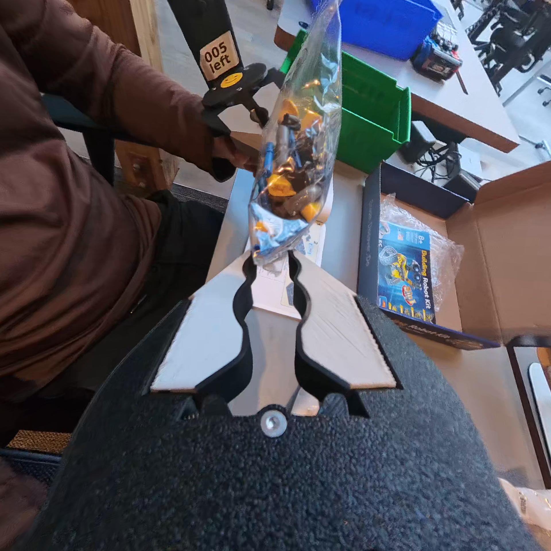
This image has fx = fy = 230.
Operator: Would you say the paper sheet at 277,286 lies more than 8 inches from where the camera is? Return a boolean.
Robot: true
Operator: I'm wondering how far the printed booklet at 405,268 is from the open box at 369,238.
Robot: They're about 3.6 inches apart.
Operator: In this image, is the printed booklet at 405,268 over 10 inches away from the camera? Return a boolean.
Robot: true
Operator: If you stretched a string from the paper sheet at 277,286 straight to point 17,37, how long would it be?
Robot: They're about 16.4 inches apart.
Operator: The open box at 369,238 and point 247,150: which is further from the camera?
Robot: The open box at 369,238, it's more distant.
